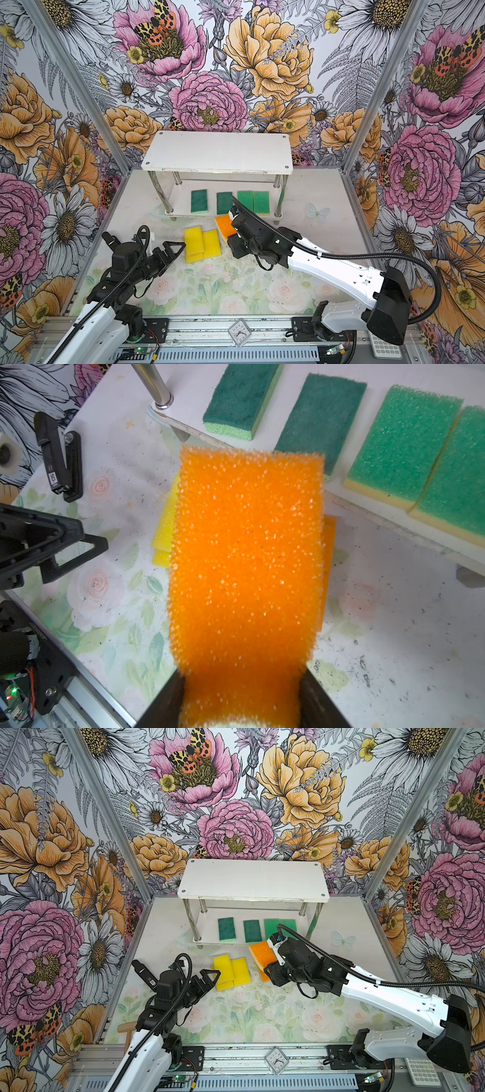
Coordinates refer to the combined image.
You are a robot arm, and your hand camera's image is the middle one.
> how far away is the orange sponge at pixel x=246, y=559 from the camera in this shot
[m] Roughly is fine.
0.08 meters
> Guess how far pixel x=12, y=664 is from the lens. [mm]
275 millimeters
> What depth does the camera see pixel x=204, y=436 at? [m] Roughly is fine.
0.29 meters
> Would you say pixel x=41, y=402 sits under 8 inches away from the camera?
No
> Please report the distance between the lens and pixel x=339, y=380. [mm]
245 millimeters
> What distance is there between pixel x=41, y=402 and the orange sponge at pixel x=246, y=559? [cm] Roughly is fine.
65 centimeters
